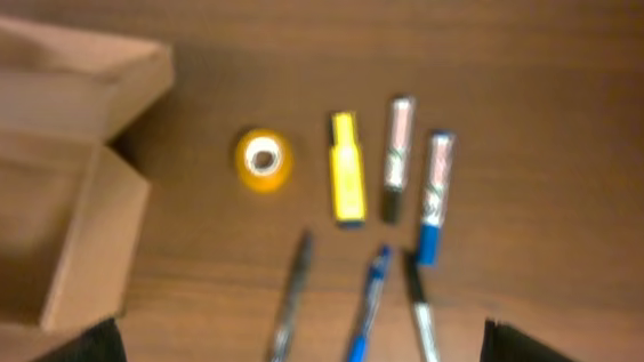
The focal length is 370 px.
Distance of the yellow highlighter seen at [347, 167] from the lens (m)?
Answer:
0.365 m from the camera.
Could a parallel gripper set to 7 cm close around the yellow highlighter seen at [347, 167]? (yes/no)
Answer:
Yes
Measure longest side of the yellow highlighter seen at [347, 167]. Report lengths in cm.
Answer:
It comes to about 11.6 cm.
